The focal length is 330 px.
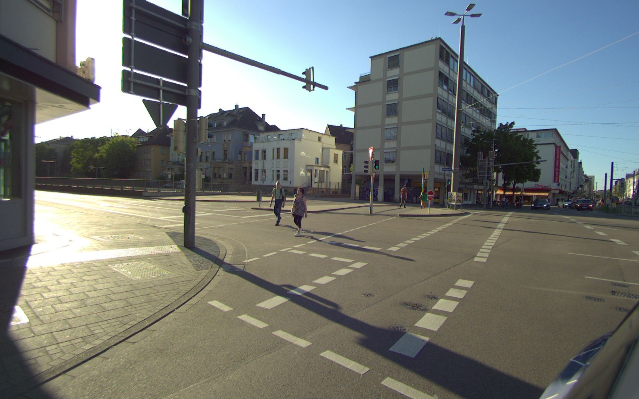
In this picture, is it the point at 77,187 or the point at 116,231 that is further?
the point at 77,187

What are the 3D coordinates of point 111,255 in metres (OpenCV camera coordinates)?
(-4.16, 1.19, 6.77)

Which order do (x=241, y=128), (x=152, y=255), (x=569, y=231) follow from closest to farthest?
1. (x=152, y=255)
2. (x=569, y=231)
3. (x=241, y=128)

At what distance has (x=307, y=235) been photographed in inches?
421

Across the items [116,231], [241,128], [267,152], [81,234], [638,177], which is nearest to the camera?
[81,234]

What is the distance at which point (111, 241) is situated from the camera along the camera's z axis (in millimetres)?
8403

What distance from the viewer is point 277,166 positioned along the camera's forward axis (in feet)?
189

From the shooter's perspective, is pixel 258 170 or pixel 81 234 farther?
pixel 258 170

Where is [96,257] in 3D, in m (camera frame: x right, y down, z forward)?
(-4.45, 1.21, 6.73)

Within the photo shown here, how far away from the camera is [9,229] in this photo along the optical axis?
7070 millimetres

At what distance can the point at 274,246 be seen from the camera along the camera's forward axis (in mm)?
8718

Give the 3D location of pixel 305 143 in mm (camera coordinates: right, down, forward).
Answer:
(-1679, -8851, 58446)

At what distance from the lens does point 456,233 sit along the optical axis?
462 inches

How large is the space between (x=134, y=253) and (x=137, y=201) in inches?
813

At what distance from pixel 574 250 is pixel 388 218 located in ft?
27.6

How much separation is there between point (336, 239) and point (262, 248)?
2.56 m

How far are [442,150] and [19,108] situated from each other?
135 ft

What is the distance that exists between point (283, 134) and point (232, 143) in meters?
14.2

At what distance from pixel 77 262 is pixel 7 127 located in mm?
3741

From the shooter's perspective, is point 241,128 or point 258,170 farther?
point 241,128

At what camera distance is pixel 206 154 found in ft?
245

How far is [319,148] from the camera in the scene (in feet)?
203

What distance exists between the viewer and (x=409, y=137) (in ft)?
138
